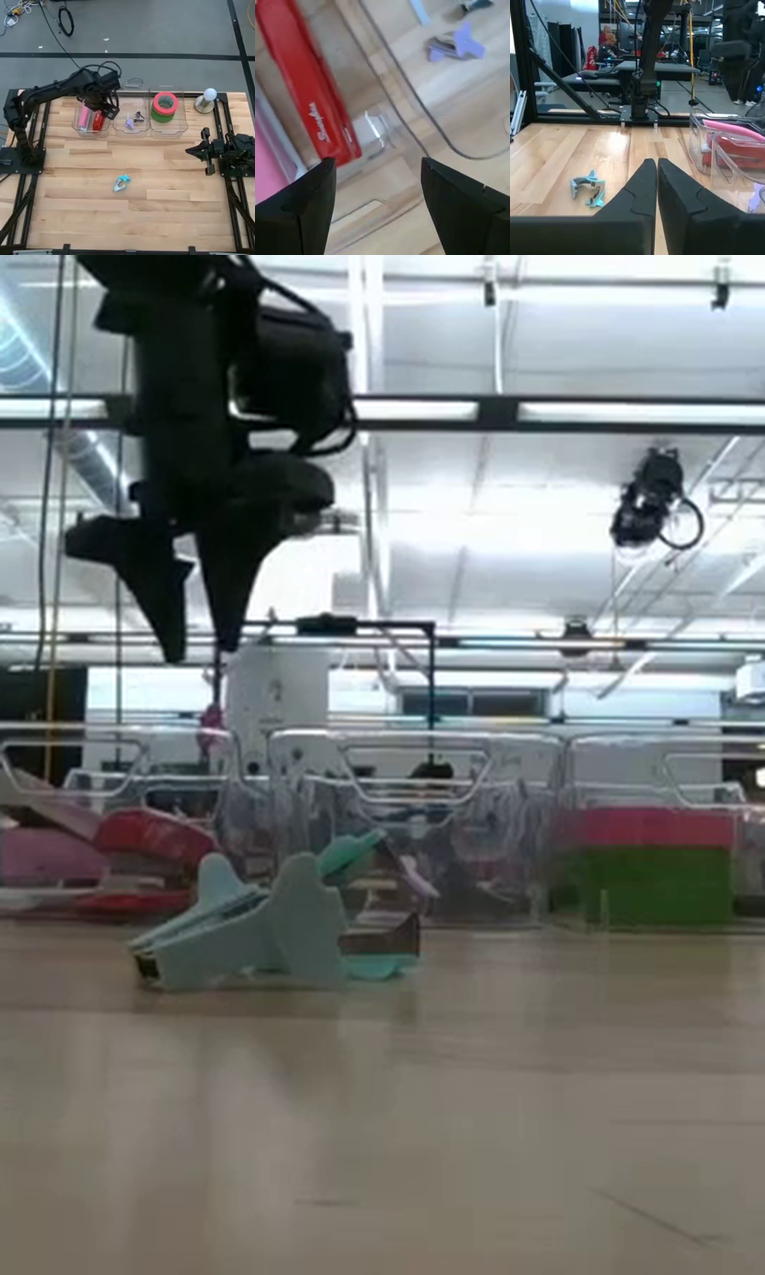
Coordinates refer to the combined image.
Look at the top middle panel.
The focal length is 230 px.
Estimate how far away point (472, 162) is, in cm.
28.3
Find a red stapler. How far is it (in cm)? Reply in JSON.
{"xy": [308, 106], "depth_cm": 20.0}
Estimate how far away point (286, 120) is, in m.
0.261
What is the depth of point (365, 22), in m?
0.242
